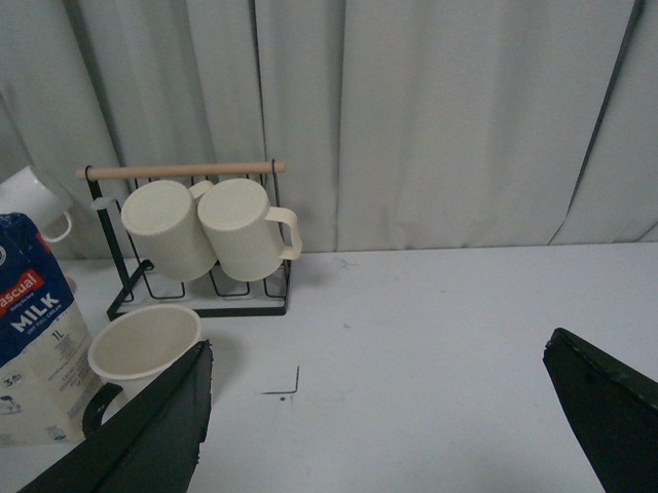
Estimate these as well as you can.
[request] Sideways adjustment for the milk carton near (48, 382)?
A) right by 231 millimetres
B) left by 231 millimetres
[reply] B
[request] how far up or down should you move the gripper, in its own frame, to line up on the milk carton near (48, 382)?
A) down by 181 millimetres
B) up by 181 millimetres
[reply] A
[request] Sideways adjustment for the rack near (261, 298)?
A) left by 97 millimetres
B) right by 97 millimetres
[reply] A
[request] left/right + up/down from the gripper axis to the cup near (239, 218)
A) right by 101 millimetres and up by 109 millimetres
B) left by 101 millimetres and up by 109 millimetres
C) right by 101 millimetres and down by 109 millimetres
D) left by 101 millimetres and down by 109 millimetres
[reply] D
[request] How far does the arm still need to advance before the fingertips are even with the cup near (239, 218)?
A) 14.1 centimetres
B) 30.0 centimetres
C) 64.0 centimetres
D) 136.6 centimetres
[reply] B
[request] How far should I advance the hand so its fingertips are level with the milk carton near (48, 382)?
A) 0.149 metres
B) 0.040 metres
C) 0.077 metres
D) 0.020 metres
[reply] A
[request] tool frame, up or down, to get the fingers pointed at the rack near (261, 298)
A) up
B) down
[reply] B
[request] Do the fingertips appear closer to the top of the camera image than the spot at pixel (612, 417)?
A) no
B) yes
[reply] B
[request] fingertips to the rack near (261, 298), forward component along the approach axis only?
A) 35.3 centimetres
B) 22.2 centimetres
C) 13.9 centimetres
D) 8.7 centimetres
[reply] A
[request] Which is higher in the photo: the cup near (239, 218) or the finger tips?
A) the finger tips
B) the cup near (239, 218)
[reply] B
